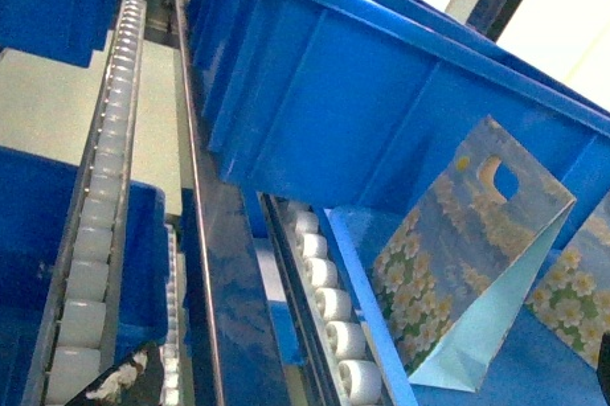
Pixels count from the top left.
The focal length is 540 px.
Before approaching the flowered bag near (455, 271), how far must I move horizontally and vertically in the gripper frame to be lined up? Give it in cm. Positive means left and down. [-6.7, 12.5]
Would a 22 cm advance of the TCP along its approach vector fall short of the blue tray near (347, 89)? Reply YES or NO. YES
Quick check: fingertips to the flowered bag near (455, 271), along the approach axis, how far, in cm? 20.8
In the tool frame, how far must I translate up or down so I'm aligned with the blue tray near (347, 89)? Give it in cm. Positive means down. 4.1
